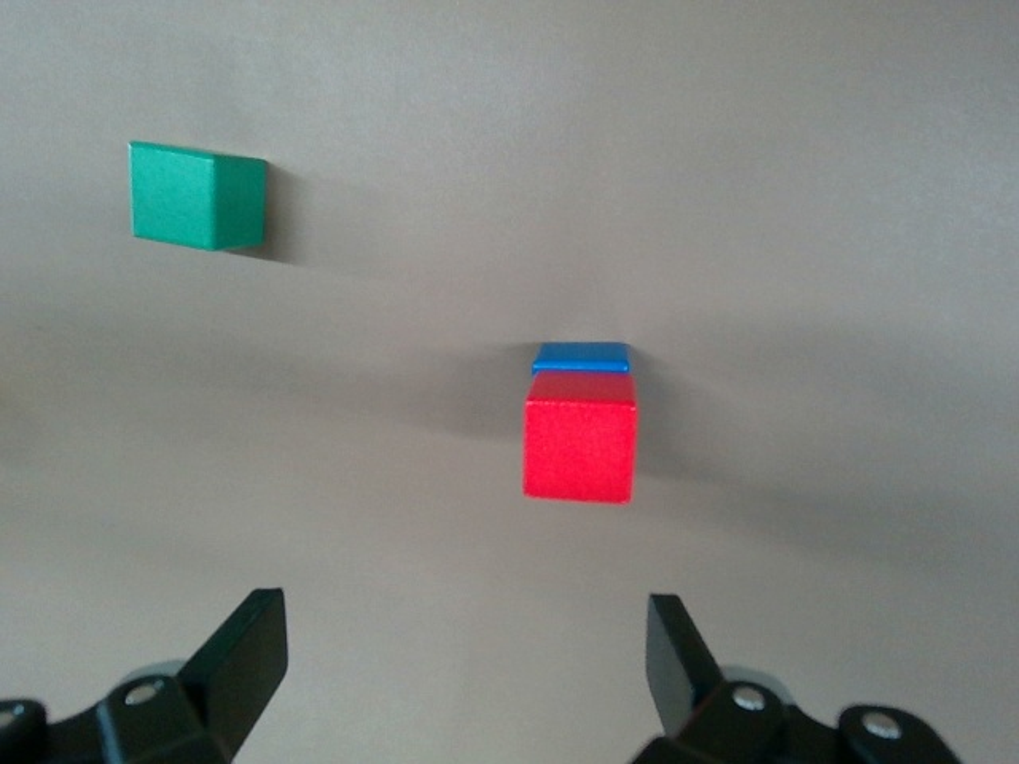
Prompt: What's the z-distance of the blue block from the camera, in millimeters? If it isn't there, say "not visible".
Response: Roughly 323 mm from the viewpoint.

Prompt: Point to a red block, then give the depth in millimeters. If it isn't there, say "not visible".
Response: (580, 451), 276 mm

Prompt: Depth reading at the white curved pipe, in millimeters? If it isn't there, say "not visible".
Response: not visible

